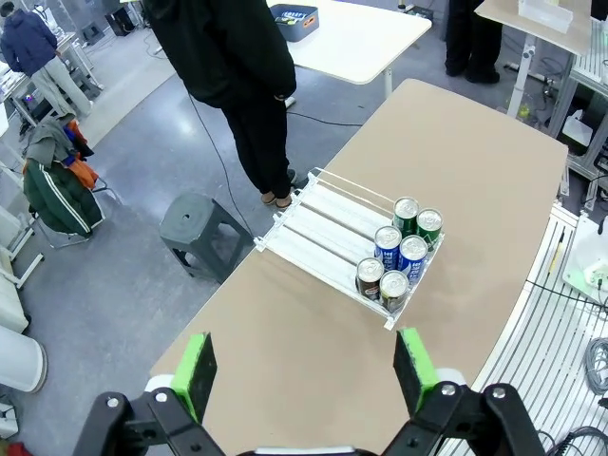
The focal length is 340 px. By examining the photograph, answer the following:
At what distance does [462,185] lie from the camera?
0.817m

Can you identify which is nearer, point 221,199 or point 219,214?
point 219,214

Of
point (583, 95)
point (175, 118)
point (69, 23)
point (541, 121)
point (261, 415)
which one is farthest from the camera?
point (69, 23)

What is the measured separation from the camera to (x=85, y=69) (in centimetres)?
327.8

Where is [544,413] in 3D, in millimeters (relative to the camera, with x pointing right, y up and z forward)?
(592, -456, 606)

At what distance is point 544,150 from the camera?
822mm

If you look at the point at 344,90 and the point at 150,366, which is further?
the point at 344,90

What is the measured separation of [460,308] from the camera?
0.672 m

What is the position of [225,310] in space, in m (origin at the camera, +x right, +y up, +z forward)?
(-0.189, -0.189, 0.774)

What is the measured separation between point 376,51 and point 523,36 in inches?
103.27

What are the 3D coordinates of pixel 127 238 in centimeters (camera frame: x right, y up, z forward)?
(-121.9, -6.2, 212.0)

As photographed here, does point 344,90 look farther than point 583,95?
Yes

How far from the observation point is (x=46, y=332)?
6.042 ft

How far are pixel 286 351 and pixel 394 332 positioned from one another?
0.767ft

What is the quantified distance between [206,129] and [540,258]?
2.318 metres

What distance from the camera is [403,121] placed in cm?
96.3

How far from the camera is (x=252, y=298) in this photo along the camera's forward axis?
0.776 m

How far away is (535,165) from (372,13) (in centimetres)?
106.6

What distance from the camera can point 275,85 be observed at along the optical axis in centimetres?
117.8

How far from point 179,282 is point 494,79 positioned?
2657 millimetres

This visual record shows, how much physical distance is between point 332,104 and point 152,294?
5.877 ft

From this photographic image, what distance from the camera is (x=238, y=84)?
1147mm

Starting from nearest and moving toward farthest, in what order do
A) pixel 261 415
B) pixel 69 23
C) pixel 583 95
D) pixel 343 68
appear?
pixel 261 415, pixel 343 68, pixel 583 95, pixel 69 23
